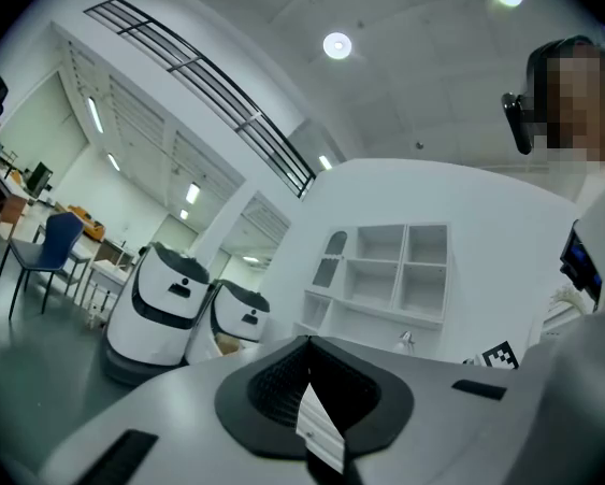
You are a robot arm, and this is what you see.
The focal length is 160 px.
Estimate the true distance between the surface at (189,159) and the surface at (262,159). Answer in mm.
1477 millimetres
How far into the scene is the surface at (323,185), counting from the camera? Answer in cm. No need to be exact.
263 centimetres
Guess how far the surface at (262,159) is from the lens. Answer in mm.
2195 millimetres
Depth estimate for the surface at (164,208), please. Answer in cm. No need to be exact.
482 centimetres
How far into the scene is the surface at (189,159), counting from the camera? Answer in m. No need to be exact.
2.43 metres
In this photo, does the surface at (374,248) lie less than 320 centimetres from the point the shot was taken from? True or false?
True
